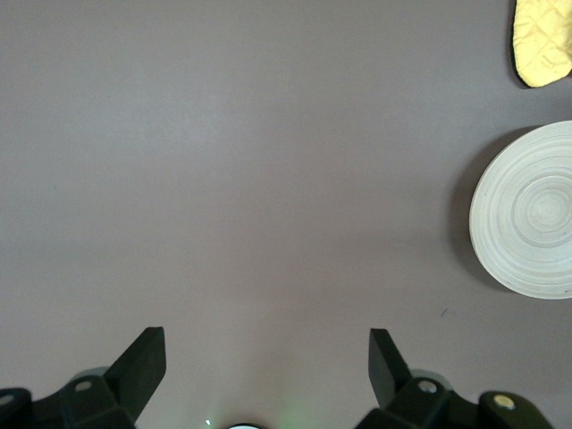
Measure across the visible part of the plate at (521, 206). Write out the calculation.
Real size ≈ 26.8 cm
Opposite edges: (520, 138), (520, 292)
Size in pixels = 292 - 138 = 154 px
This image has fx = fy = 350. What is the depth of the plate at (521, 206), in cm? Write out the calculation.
Distance from the camera = focal length · real size / size in pixels = 350 · 26.8 / 154 = 60.9 cm
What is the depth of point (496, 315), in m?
0.651
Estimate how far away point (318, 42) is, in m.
0.565
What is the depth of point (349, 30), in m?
0.561
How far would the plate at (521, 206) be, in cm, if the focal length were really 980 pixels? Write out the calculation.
Distance from the camera = focal length · real size / size in pixels = 980 · 26.8 / 154 = 170.5 cm
